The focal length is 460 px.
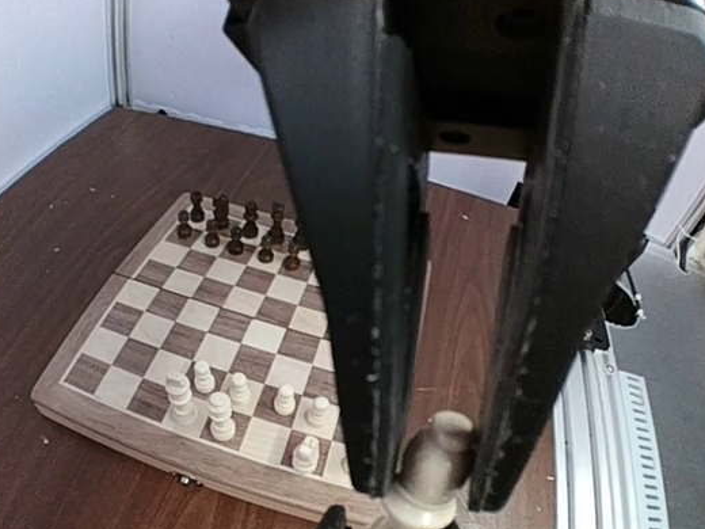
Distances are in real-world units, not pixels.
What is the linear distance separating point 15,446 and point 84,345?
10.4 cm

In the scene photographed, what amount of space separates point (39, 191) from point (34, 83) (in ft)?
0.575

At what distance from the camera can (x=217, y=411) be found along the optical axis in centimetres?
27.1

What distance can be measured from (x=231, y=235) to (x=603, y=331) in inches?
16.58

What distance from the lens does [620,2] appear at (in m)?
0.041

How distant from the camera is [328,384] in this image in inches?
13.66

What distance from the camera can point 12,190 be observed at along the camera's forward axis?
487mm

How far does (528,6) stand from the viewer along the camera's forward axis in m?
0.050

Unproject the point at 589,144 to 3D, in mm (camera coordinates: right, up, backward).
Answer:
(27, 14, -47)

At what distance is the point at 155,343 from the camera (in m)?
0.346

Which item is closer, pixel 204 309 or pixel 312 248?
pixel 312 248

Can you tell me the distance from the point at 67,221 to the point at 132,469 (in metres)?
0.316

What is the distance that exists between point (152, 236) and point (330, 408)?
25.2 centimetres

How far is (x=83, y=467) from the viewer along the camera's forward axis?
0.280m

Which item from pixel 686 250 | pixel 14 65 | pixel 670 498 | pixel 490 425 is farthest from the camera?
pixel 686 250

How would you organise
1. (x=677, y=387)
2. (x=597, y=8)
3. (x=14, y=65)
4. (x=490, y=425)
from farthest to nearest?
(x=14, y=65) > (x=677, y=387) > (x=490, y=425) > (x=597, y=8)

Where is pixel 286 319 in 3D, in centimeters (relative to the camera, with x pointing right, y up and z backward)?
(-5.7, -4.7, -38.9)

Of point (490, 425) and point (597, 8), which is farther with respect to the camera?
point (490, 425)

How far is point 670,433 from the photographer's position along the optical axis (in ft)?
1.247

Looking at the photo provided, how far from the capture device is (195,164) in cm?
58.3

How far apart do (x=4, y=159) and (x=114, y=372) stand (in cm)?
42.3

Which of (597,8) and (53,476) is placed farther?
(53,476)

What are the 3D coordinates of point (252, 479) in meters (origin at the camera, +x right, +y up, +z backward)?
(-0.069, -0.144, -0.281)
